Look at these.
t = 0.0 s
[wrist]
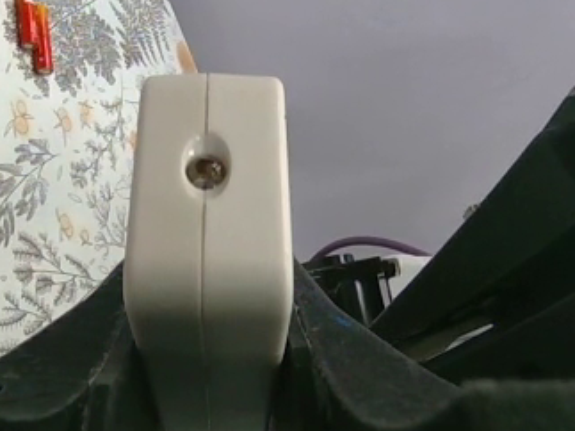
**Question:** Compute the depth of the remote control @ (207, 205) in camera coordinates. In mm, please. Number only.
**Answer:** 82

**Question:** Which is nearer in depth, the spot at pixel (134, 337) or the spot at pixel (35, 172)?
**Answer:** spot at pixel (134, 337)

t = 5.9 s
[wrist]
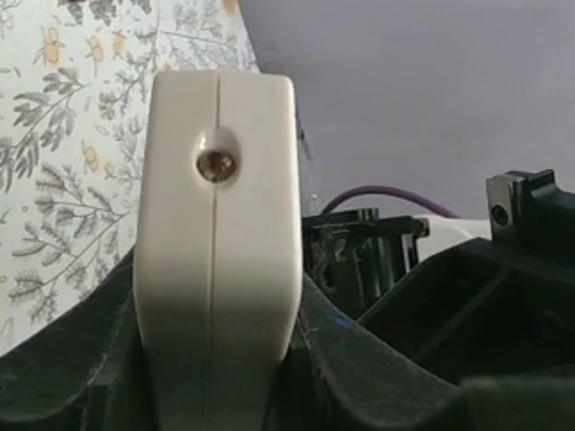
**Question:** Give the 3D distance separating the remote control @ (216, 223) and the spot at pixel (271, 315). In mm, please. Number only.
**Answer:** 12

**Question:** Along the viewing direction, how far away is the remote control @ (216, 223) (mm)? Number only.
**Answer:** 79

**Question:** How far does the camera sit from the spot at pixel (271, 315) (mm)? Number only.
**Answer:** 81

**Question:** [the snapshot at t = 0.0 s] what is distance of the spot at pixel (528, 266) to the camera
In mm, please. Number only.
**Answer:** 173

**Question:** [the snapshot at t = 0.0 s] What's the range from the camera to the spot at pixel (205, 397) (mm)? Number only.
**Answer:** 105

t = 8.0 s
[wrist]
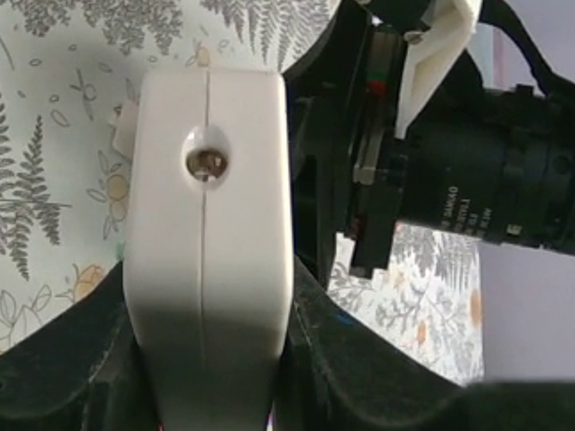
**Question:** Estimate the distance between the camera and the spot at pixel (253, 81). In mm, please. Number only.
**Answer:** 90

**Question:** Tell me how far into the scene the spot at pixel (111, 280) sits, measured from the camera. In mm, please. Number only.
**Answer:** 120

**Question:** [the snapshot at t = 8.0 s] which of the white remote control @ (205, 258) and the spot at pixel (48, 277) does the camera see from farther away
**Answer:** spot at pixel (48, 277)

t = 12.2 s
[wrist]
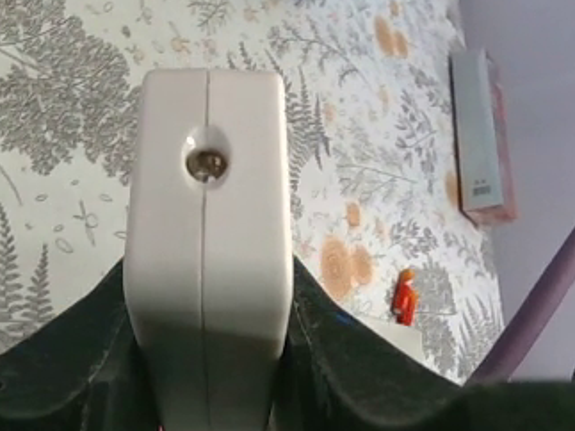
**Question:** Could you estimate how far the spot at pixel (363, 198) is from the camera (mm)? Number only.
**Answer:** 561

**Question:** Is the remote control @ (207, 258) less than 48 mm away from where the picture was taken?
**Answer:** No.

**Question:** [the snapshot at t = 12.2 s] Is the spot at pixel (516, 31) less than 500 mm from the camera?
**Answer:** No.

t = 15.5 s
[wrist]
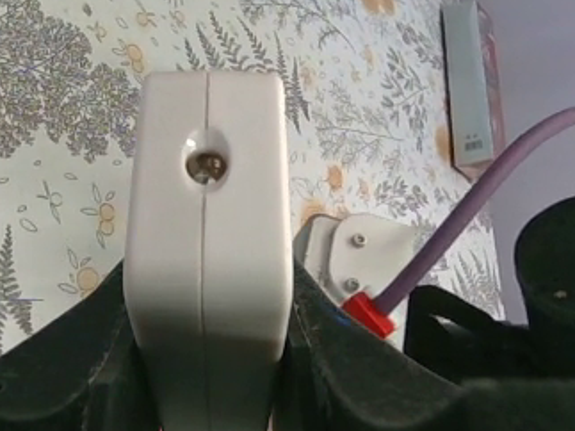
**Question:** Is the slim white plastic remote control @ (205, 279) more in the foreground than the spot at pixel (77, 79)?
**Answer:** Yes.

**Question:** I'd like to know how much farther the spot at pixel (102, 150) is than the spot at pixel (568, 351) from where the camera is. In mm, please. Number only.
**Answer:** 95

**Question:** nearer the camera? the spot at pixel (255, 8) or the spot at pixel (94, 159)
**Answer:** spot at pixel (94, 159)

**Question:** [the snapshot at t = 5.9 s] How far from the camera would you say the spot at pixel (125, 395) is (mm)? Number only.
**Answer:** 86

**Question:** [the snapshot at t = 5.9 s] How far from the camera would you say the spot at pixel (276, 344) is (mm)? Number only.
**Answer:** 87

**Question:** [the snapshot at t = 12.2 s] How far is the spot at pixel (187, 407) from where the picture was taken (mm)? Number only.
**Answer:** 113

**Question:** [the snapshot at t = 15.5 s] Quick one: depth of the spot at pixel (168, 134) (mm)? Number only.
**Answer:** 90

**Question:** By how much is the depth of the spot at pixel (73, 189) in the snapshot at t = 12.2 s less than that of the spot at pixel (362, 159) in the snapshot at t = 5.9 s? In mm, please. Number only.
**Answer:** 474

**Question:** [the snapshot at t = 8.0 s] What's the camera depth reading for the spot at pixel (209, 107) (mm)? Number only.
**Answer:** 87

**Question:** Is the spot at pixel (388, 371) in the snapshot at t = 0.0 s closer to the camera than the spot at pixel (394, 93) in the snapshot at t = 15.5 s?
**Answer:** Yes.

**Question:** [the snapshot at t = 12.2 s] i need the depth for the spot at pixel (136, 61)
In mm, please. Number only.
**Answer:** 360

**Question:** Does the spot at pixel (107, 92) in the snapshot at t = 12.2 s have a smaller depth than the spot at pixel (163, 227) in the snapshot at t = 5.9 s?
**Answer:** No.

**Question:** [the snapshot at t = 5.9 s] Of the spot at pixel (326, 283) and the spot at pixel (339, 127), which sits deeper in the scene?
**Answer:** spot at pixel (339, 127)

